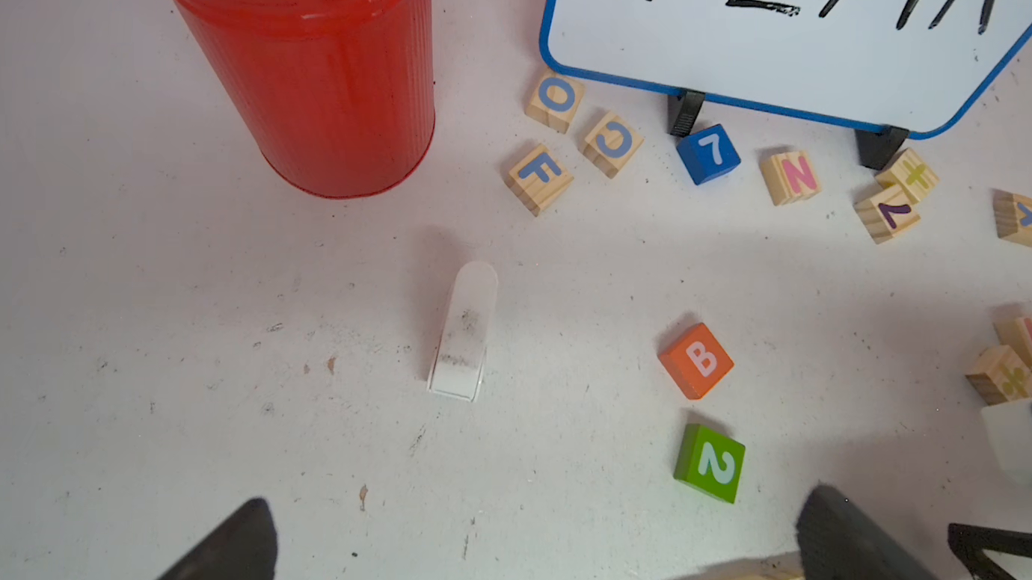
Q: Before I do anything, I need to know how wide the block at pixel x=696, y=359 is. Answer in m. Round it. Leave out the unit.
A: 0.03
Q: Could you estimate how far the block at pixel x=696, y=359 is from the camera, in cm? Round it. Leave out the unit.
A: 29
